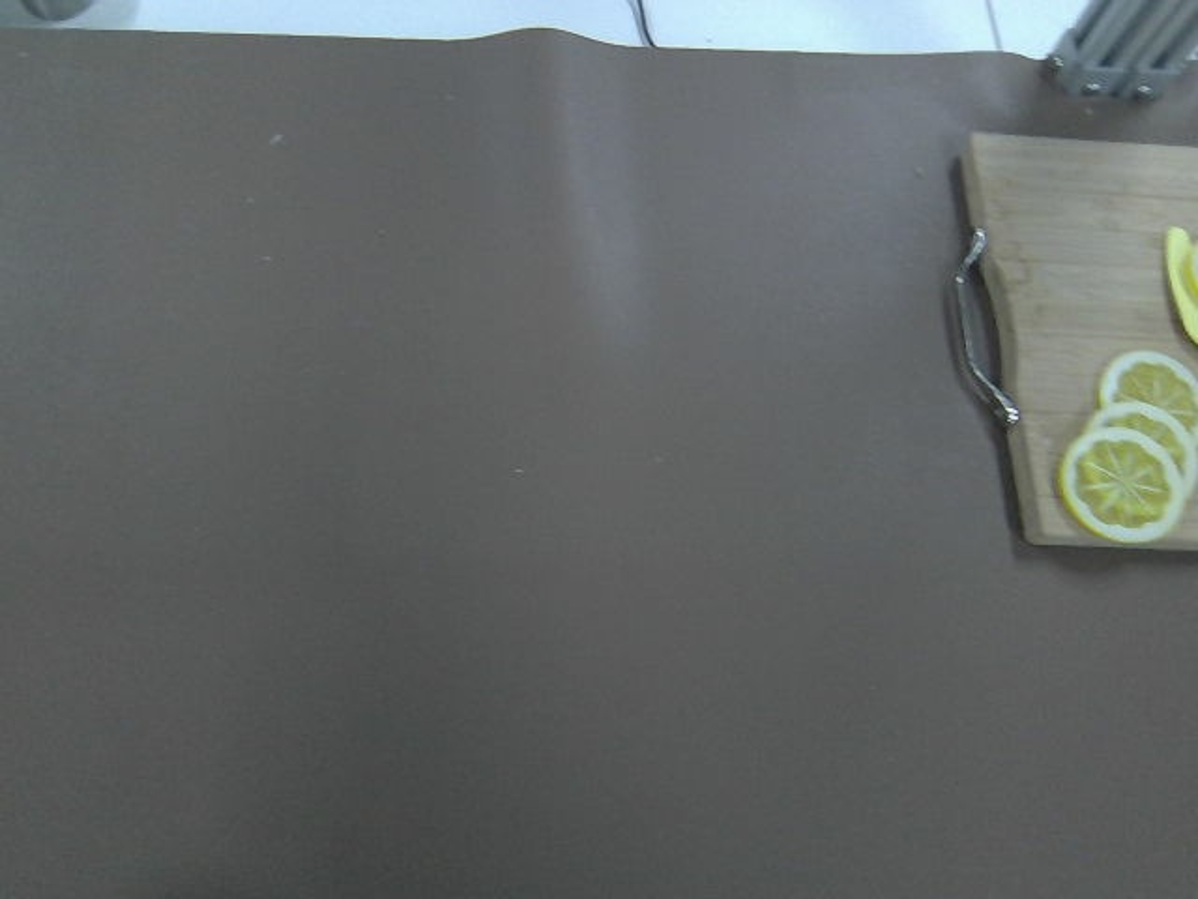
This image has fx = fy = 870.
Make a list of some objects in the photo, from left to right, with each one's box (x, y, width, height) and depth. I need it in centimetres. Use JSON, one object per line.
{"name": "wooden cutting board", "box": [962, 133, 236, 412], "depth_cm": 47.8}
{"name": "yellow lemon slice", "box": [1058, 427, 129, 116], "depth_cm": 42.5}
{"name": "yellow lemon slice", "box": [1099, 350, 99, 85], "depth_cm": 45.1}

